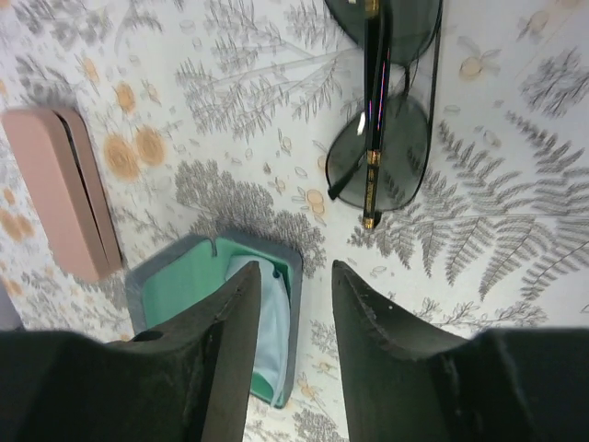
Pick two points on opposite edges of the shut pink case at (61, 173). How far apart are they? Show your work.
Real size ≈ 15.9 cm
Endpoints: (37, 107), (101, 278)
Size in pixels = √((101 − 37)² + (278 − 107)²) = 183 px
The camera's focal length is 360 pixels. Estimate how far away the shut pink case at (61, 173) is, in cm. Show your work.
Depth = focal length × real size ÷ size in pixels = 360 × 15.9 ÷ 183 = 31.3 cm
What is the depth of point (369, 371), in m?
0.074
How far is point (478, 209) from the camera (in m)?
0.183
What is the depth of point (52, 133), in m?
0.281
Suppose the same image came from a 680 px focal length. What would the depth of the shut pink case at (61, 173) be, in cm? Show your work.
Depth = focal length × real size ÷ size in pixels = 680 × 15.9 ÷ 183 = 59.1 cm
